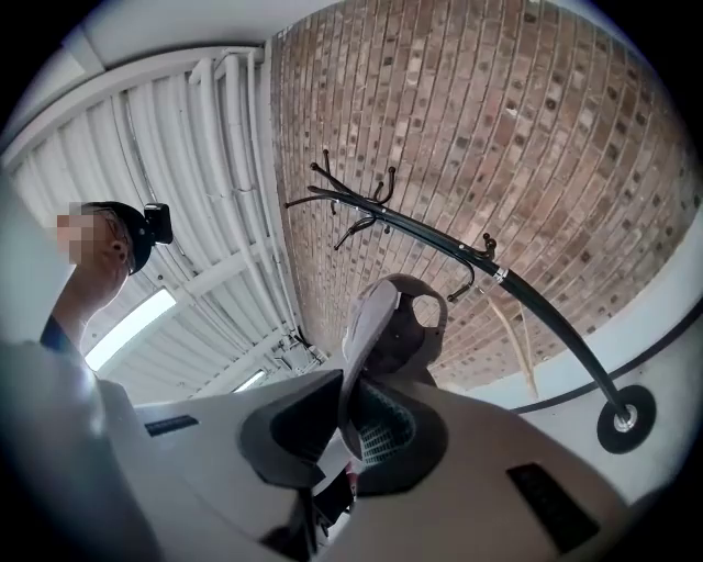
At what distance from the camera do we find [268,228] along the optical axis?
154.3 centimetres

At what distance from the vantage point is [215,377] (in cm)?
253.2

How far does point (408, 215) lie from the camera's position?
73.1 cm

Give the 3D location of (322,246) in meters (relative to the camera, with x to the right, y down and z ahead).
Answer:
(-0.209, -0.326, 1.349)

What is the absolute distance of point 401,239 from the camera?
32.55 inches

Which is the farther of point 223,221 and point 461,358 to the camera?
point 223,221

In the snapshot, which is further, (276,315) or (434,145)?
(276,315)

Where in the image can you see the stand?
[516, 291]

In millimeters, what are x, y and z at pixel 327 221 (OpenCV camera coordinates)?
(-139, -458, 1129)

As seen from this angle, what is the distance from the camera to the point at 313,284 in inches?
73.82

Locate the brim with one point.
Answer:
(349, 361)

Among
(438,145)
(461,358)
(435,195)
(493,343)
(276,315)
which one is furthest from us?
(276,315)

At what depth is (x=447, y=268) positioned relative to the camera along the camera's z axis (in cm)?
73.2

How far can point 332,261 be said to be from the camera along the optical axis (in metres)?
1.364

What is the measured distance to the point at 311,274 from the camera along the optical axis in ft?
5.819

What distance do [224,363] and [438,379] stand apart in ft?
11.452

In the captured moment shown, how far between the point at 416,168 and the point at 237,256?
192.4 centimetres

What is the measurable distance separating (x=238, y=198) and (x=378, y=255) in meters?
1.235

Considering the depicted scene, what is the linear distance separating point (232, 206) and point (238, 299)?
1.506 m
